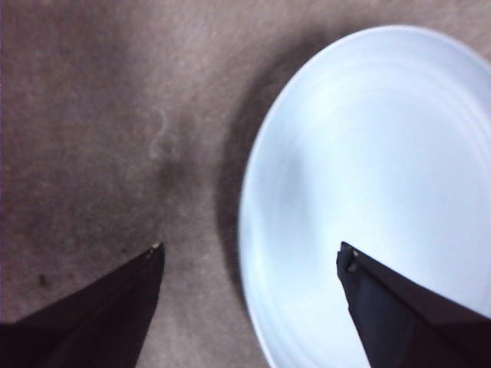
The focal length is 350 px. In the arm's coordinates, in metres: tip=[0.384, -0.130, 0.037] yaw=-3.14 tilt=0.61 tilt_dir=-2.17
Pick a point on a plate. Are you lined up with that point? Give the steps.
Plate: pixel (370, 157)
Going straight down, the gripper lands at: (236, 252)
Offset right in the picture ≈ 0.077 m
Offset up in the picture ≈ 0.048 m
Picture right, in the arm's axes = (cos(yaw), sin(yaw)) = (cos(-3.14), sin(-3.14)) = (-1.000, -0.002)
Picture up, in the arm's axes = (-sin(yaw), cos(yaw)) = (0.002, -1.000)
Move = offset right × picture right + offset up × picture up = 0.077 × (-1.000, -0.002) + 0.048 × (0.002, -1.000) = (-0.077, -0.048) m
New position = tip + move = (0.384, -0.130) + (-0.077, -0.048) = (0.307, -0.178) m
Distance to move = √((-0.077)² + (-0.048)²) = 0.091 m
Lined up (within 0.02 m)? 0.091 ≥ 0.02, so no
